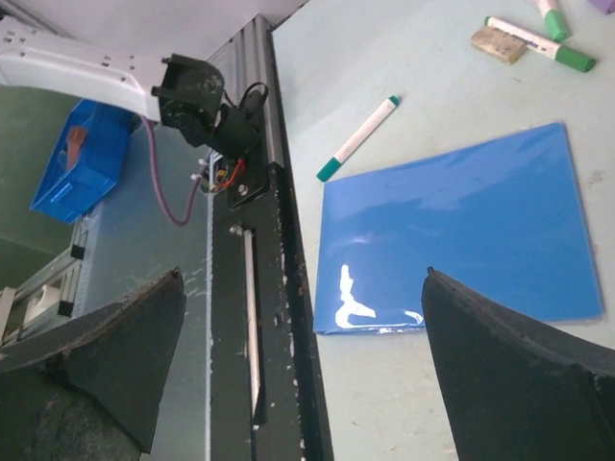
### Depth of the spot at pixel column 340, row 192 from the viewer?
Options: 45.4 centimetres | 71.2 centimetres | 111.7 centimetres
45.4 centimetres

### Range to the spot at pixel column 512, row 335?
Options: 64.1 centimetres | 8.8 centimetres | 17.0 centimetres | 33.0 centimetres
8.8 centimetres

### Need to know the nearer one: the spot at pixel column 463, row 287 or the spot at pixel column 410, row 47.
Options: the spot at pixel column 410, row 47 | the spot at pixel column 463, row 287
the spot at pixel column 463, row 287

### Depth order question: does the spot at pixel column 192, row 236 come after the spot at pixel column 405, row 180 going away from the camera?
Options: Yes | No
Yes

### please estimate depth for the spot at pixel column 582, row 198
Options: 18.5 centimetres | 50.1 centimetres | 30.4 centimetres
30.4 centimetres

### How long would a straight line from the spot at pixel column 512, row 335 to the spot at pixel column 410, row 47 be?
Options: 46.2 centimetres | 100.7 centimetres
46.2 centimetres

